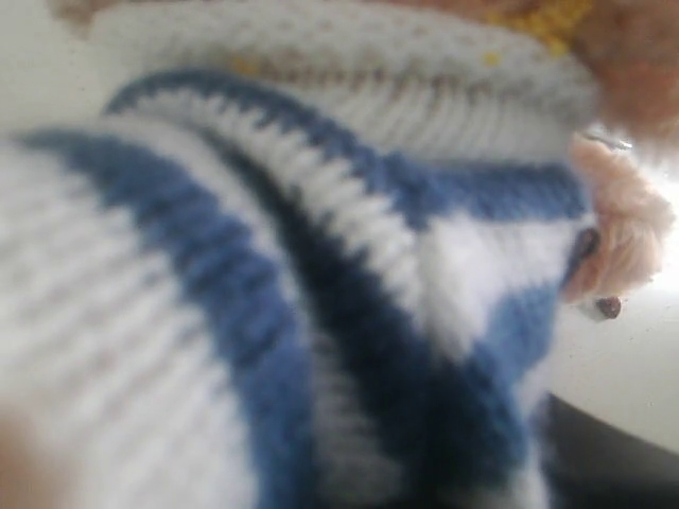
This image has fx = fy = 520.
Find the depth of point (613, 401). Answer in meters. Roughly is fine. 0.39 m.
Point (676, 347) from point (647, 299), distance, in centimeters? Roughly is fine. 5 cm.
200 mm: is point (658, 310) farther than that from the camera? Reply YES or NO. YES.
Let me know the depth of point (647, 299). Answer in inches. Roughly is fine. 17 in.
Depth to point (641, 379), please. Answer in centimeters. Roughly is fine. 42 cm.
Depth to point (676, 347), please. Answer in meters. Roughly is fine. 0.45 m.
